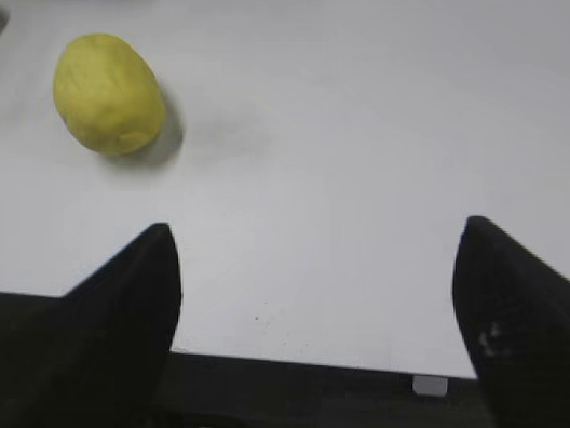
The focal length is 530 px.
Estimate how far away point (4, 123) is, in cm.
37.3
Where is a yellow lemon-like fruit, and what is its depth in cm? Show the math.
Pixel: (109, 93)
Edges: (76, 38), (138, 152)
Apparent size = sqrt((138 - 76)**2 + (152 - 38)**2) = 130 px
Real size ~ 8.0 cm
Distance = focal length * real size / apparent size = 530 * 8.0 / 130 = 32.6 cm
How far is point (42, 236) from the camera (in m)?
0.337
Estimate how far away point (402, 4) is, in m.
0.410
